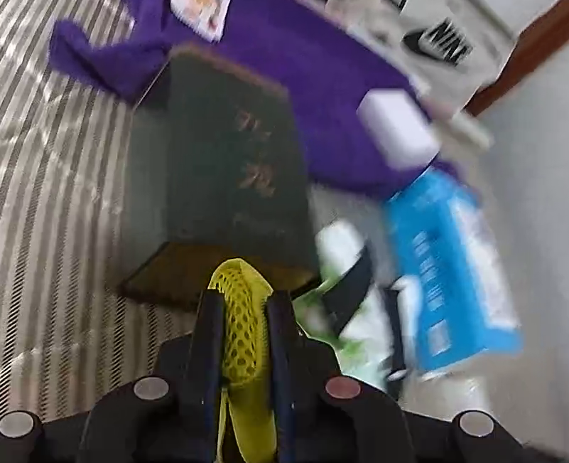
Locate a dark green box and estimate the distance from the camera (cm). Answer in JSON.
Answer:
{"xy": [222, 161], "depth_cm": 18.1}

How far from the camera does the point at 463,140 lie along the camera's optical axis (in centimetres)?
68.5

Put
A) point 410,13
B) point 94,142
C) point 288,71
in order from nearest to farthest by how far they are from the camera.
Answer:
point 94,142 → point 288,71 → point 410,13

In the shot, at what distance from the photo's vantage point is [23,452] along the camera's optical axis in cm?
5.8

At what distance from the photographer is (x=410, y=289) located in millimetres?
327

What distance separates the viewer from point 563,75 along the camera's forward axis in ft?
2.306

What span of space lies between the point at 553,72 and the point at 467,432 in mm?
899

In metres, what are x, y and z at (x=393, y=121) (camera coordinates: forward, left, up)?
(0.405, -0.107, 0.104)

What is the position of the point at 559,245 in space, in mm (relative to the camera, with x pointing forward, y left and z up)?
(686, -505, -35)

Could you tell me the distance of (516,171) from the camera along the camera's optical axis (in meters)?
0.776

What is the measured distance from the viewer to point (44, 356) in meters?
0.154

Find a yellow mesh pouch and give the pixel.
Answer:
[244, 339]

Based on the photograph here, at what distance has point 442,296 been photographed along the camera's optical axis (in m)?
0.314

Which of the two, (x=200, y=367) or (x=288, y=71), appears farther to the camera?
(x=288, y=71)

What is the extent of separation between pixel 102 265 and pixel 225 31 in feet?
0.802

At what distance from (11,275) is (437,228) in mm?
293

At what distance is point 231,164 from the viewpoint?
0.183 metres

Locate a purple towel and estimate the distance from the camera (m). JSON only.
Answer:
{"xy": [293, 40], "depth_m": 0.421}

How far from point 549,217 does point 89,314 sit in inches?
31.11

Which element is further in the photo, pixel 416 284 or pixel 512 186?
pixel 512 186
